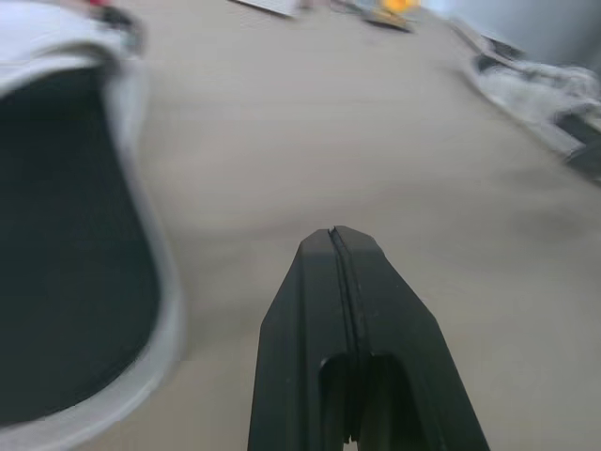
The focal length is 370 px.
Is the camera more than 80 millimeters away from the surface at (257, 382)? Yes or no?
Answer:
No.
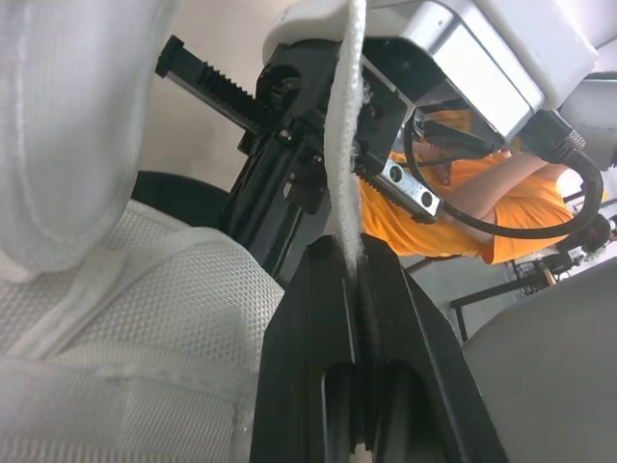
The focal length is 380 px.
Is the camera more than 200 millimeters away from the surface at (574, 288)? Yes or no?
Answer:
Yes.
